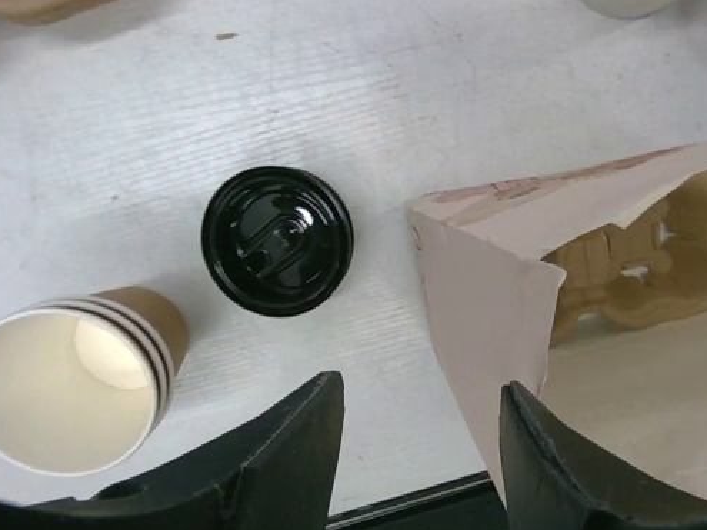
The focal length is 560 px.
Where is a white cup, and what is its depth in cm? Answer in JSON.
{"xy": [80, 369], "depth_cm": 34.9}
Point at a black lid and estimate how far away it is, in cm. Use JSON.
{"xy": [277, 226], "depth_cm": 34.5}
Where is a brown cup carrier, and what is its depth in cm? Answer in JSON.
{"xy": [662, 269], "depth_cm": 41.0}
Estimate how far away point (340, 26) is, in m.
0.352
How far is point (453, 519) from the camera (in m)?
0.462
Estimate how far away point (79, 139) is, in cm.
34.5
